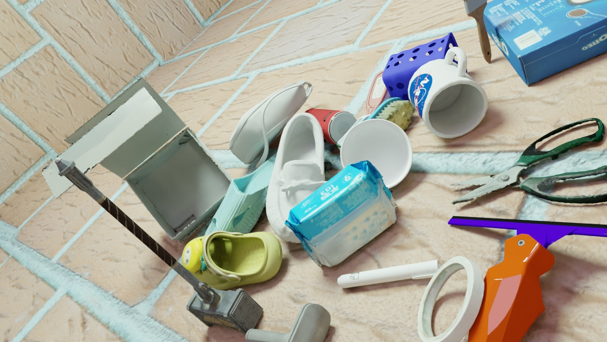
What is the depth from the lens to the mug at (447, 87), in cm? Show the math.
Edges: (428, 61), (470, 131)
True size parallel to the image plane ≈ 12.2 cm
Size in the image = √((470 - 428)² + (131 - 61)²) = 82 px
Focal length ≈ 440 px
Depth = focal length · true size / size in the image = 440 · 12.2 / 82 = 65.5 cm
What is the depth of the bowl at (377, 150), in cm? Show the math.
Edges: (344, 136), (410, 168)
True size parallel to the image plane ≈ 11.0 cm
Size in the image = √((410 - 344)² + (168 - 136)²) = 73 px
Depth = focal length · true size / size in the image = 440 · 11.0 / 73 = 66.3 cm
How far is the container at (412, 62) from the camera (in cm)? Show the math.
Edges: (450, 32), (391, 96)
True size parallel to the image plane ≈ 15.2 cm
Size in the image = √((450 - 391)² + (96 - 32)²) = 87 px
Depth = focal length · true size / size in the image = 440 · 15.2 / 87 = 76.9 cm
